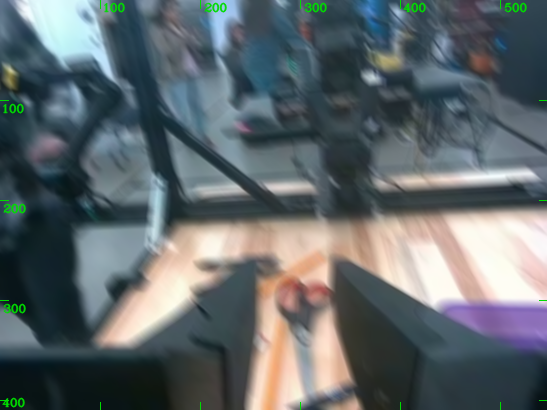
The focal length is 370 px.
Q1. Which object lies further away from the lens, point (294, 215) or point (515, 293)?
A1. Point (294, 215)

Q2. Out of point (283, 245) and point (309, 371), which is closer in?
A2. Point (309, 371)

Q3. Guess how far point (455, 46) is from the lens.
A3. 462.0 cm

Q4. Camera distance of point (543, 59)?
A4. 393.0 cm

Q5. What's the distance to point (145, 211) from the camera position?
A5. 80.4 cm

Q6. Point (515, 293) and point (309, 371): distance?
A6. 30.0 cm

